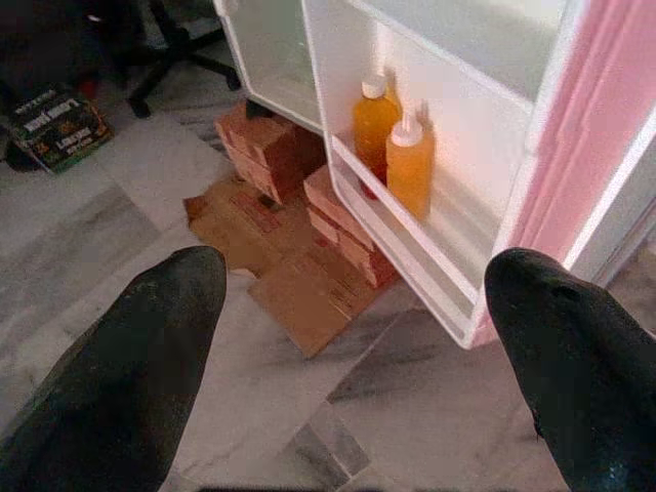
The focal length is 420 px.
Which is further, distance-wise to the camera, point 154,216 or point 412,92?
point 154,216

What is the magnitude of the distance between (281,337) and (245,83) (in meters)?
0.590

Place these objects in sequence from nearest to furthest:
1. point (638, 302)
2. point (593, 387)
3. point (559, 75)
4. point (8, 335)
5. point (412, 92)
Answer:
point (593, 387) < point (559, 75) < point (412, 92) < point (638, 302) < point (8, 335)

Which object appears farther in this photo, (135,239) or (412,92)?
(135,239)

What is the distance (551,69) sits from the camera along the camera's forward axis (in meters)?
0.217

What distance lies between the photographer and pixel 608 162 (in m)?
0.277

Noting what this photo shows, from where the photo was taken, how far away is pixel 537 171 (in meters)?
0.267

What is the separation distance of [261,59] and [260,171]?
25.5 cm

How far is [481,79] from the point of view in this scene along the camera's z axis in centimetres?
28.2

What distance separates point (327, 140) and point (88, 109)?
3.448 ft

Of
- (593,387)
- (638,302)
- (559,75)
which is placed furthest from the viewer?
(638,302)

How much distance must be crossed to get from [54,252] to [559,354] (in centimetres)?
132.8

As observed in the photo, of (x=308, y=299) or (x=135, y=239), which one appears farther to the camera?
(x=135, y=239)

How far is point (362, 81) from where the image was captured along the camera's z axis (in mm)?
548

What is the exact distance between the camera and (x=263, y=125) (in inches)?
38.55

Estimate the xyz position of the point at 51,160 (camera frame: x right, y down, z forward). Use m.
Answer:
(-0.870, -0.274, 1.285)

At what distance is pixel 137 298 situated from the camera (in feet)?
0.232

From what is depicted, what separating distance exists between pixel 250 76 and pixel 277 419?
74.5 centimetres

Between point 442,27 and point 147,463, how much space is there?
35.0cm

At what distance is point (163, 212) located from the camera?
1.146 m

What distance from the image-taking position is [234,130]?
38.97 inches

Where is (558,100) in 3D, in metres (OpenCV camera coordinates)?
(0.123, -0.080, 0.224)

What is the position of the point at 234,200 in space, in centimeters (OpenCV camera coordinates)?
(-25.9, -12.7, 111.2)
